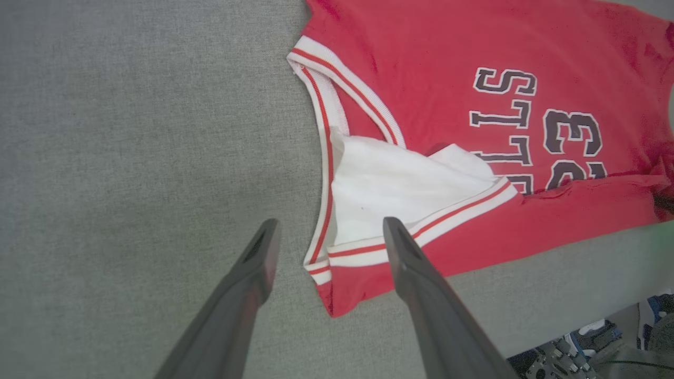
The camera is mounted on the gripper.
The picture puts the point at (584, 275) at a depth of 25.9 centimetres.
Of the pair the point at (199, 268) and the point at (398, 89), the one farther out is the point at (398, 89).
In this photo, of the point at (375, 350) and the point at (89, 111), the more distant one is the point at (375, 350).
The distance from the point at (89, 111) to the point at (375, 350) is 26.3 centimetres.
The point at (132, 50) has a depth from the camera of 16.6 centimetres.
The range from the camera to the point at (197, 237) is 16.8 centimetres.
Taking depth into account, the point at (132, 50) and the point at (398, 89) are 19.1 centimetres apart.
